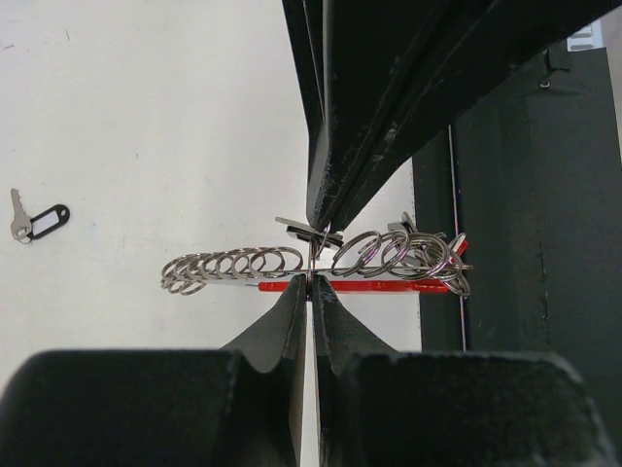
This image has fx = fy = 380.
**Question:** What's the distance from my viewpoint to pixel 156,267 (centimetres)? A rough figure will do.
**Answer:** approximately 35 centimetres

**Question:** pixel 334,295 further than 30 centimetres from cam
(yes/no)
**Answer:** no

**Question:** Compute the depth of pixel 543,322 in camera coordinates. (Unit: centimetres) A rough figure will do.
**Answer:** approximately 30 centimetres

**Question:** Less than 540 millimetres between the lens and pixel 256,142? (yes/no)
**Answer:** yes

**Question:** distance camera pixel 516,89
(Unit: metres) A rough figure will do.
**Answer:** approximately 0.33 metres

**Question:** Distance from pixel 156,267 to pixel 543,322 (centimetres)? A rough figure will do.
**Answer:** approximately 33 centimetres

